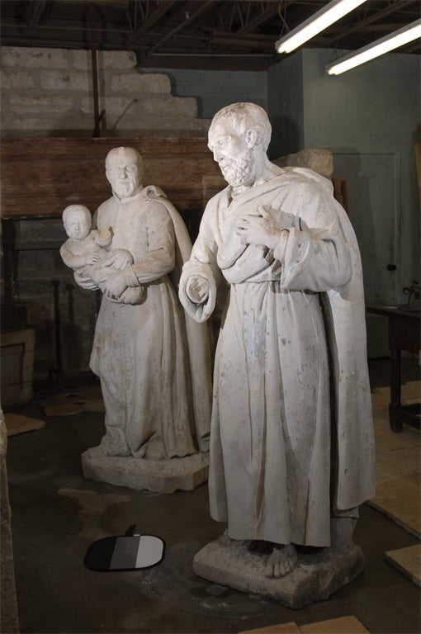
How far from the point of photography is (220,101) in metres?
8.55

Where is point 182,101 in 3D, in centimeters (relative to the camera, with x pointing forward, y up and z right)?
(814, 257, -33)

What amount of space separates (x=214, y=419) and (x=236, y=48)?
21.1 ft

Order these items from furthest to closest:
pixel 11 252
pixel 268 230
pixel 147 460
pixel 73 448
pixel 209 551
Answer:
pixel 11 252
pixel 73 448
pixel 147 460
pixel 209 551
pixel 268 230

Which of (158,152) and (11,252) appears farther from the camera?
(11,252)

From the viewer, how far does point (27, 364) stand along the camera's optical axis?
6727mm

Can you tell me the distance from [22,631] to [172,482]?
159 cm

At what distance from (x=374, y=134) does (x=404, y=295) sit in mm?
2002

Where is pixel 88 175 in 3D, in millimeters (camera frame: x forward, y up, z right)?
(5797, 1199, -1031)

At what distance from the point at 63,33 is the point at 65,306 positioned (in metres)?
3.04

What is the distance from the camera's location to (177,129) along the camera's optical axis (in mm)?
8086

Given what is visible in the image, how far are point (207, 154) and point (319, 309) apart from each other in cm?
329

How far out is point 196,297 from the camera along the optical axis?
121 inches

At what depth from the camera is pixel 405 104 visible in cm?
815

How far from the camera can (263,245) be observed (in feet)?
9.24

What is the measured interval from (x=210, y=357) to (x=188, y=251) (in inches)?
29.3

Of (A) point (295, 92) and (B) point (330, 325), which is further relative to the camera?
(A) point (295, 92)

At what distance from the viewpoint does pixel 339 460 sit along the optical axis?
3025 mm

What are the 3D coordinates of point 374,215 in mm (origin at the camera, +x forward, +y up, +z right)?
(8219, 1214, 1968)

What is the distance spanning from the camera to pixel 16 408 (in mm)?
6648

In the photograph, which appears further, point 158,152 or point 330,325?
point 158,152

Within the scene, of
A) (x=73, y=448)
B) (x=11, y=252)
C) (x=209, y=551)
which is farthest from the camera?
(x=11, y=252)

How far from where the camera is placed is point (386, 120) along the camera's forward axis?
8.09m
